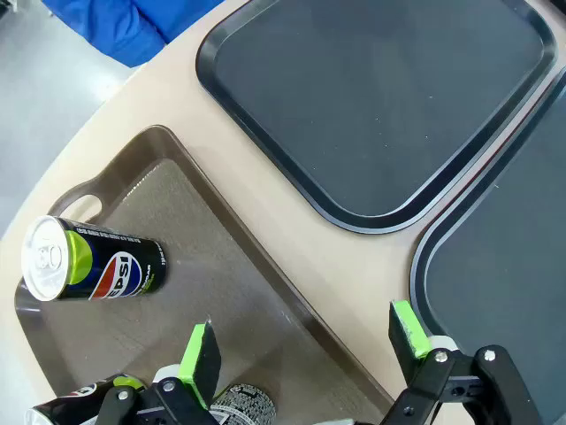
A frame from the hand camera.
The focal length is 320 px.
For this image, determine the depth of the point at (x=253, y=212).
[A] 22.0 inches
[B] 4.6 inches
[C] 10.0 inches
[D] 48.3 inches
[C]
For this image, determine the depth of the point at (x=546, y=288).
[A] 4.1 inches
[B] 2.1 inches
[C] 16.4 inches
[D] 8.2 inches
[D]
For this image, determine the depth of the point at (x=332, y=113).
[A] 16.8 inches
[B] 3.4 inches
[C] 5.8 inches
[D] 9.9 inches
[D]
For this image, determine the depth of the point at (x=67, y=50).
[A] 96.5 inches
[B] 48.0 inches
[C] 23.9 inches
[B]
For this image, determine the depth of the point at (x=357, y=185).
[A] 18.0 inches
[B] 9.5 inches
[B]
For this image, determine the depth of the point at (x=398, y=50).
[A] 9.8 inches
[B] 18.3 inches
[A]
